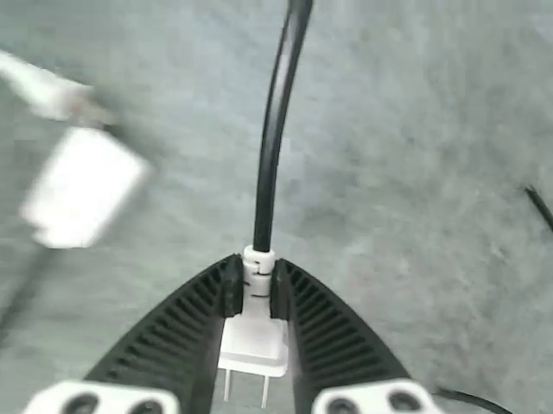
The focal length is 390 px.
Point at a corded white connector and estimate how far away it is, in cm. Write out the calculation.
Location: (56, 98)
Opposite edges: (44, 117), (60, 77)
Apparent size = √((60 - 44)² + (117 - 77)²) = 43 px
Physical size ≈ 2.2 cm
Distance = focal length × physical size / apparent size = 390 × 2.2 / 43 = 20.0 cm
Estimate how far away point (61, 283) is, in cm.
21.2
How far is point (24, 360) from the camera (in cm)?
21.8
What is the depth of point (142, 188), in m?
0.20
